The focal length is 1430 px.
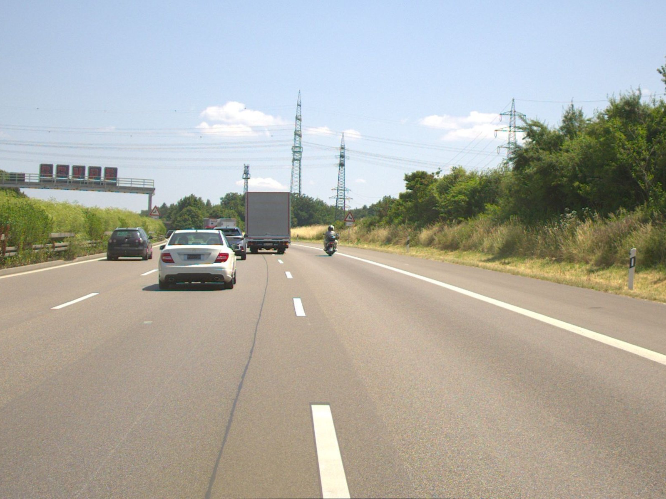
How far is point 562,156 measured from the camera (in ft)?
209

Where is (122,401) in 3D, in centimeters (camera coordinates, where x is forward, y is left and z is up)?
(1243, 183, -132)

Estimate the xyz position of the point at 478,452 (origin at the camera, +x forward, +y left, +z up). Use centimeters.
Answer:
(970, -99, -137)

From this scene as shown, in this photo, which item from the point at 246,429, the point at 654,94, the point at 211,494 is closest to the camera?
the point at 211,494

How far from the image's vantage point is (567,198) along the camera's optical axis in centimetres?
6995

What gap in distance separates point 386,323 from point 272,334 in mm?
3263

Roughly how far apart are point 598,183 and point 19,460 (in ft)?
183

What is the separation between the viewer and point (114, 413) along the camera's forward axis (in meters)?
11.6

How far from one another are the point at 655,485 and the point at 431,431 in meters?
2.60

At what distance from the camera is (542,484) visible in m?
8.58

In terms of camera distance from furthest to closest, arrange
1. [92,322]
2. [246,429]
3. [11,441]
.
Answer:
[92,322], [246,429], [11,441]

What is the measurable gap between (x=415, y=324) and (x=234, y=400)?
33.7ft

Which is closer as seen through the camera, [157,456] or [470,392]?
[157,456]

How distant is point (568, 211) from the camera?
6800 centimetres

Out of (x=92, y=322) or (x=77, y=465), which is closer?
(x=77, y=465)

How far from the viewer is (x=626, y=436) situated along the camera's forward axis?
10.4 m

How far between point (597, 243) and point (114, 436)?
145 ft

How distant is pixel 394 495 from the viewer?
26.7 feet

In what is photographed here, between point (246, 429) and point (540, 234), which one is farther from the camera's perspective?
point (540, 234)

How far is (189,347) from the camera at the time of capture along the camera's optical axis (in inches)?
702

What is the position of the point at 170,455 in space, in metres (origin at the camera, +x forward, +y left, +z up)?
(9.51, 1.08, -1.36)

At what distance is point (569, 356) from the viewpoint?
17.0 meters

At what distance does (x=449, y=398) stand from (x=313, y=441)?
283 centimetres
